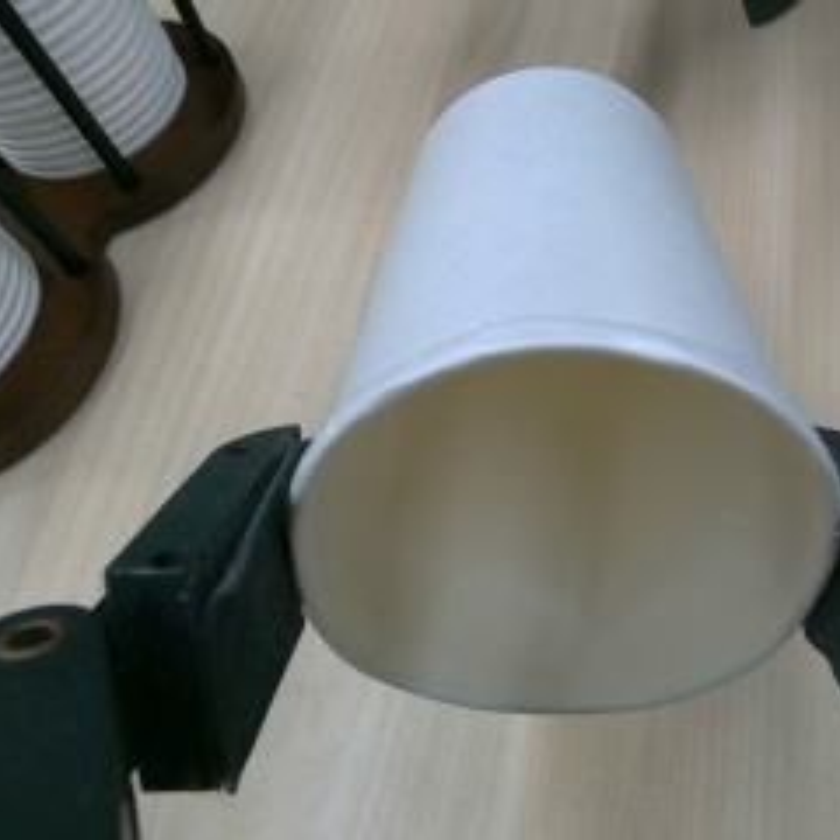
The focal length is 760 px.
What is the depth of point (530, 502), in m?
0.08
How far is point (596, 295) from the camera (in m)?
0.07
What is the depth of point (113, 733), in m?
0.05
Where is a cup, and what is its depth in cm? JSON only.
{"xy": [568, 495], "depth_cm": 7.9}
